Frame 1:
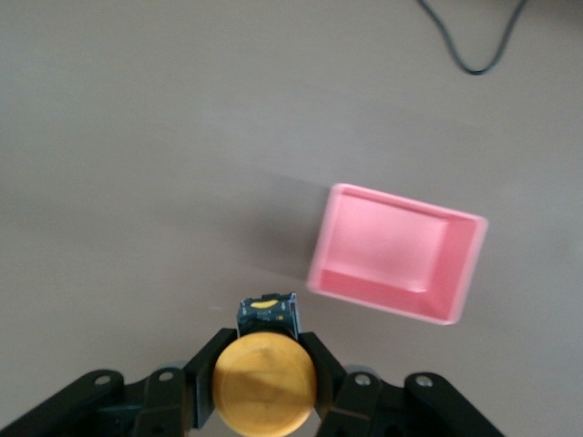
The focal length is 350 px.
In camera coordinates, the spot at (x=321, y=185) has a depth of 40 cm.
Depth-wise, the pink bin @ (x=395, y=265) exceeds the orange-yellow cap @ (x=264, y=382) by 28 cm.
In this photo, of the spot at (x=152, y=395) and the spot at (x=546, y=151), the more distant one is the spot at (x=546, y=151).
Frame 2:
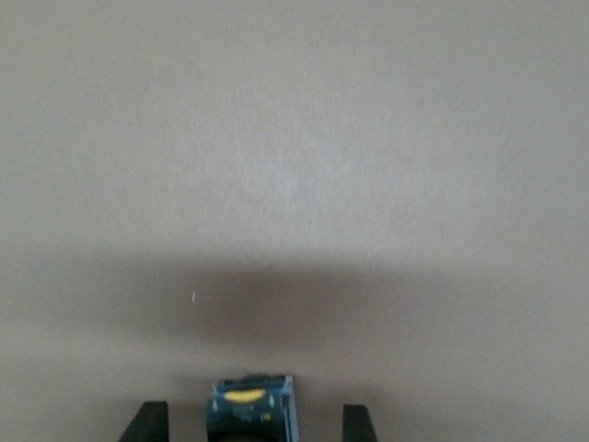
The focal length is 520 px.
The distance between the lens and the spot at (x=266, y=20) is 20 cm.
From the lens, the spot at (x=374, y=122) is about 20 cm away.
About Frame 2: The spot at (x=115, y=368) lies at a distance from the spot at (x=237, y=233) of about 7 cm.
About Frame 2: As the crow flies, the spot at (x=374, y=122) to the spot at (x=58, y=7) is 13 cm.
